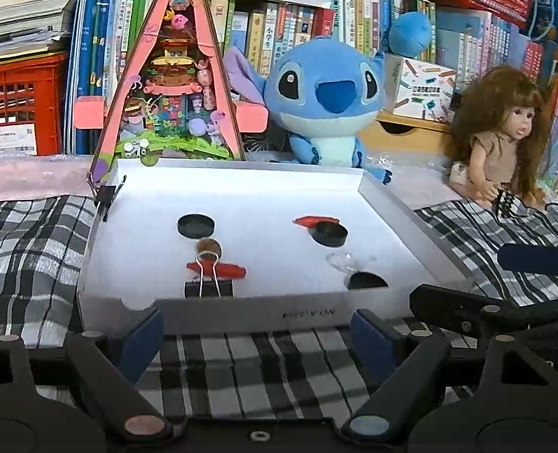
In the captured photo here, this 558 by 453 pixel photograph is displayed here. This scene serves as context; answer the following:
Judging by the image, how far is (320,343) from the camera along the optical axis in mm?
247

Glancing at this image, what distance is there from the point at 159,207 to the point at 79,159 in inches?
6.38

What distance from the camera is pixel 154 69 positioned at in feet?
1.20

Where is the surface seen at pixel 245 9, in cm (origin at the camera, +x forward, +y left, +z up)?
(48.5, 4.5, 31.1)

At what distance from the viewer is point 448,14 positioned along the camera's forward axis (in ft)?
1.94

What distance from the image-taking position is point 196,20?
0.33 metres

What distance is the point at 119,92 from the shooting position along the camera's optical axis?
34.8 cm

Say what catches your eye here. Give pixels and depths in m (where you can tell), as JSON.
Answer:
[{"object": "doll", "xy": [501, 140], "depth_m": 0.532}, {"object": "black binder clip", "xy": [209, 289]}, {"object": "Stitch plush", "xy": [326, 99], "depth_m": 0.408}, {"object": "shallow white box lid", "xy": [390, 207], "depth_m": 0.412}, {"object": "brown nut", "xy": [209, 248], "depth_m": 0.305}]

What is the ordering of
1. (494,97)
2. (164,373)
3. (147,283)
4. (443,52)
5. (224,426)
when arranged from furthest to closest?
(443,52) > (494,97) > (147,283) > (164,373) > (224,426)

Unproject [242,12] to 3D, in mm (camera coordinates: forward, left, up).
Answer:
(487, 49, 308)

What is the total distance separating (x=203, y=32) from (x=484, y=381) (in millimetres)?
372

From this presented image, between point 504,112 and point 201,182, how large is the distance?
0.46 metres

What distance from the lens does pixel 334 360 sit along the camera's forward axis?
0.774 feet

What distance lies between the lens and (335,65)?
0.40 meters

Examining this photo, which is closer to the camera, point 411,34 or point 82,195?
point 82,195

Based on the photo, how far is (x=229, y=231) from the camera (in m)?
0.35

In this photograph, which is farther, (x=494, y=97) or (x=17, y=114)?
(x=494, y=97)

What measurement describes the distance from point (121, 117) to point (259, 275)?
228mm
